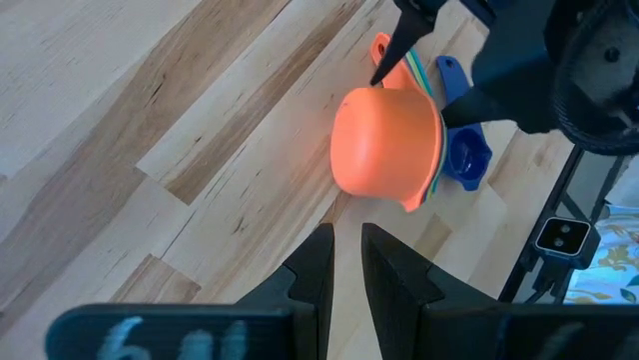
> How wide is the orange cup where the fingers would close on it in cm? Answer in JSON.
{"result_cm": 8.0}
